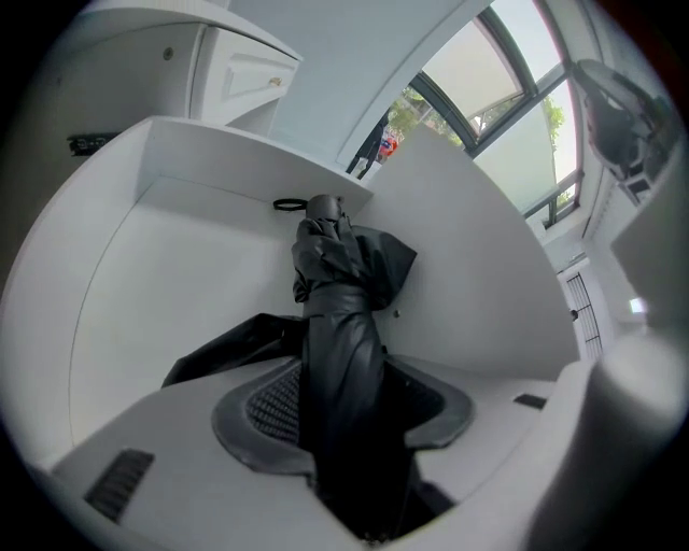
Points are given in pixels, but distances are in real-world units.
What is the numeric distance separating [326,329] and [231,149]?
19.7 centimetres

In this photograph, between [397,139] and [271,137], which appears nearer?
[271,137]

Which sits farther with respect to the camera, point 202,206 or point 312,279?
point 202,206

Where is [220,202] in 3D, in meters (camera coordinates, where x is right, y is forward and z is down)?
(-0.145, 0.155, -0.086)

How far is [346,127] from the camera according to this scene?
76.8 centimetres

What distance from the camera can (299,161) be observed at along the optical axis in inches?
5.94

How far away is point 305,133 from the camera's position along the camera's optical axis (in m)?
0.78

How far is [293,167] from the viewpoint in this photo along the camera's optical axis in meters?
0.15

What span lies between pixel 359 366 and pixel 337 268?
0.214 ft

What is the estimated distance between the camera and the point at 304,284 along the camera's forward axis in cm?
11.5

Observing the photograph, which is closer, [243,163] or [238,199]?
[243,163]

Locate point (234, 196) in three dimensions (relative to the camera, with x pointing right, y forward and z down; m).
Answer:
(-0.135, 0.167, -0.098)

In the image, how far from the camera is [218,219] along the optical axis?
5.84 inches

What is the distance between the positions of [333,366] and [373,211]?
0.555 feet

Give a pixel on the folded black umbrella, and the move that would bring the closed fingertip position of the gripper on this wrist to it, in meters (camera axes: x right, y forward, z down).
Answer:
(328, 270), offset (-0.018, 0.002, -0.057)

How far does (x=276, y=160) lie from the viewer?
0.14 meters

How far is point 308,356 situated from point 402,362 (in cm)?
6.1

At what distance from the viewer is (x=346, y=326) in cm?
9.9
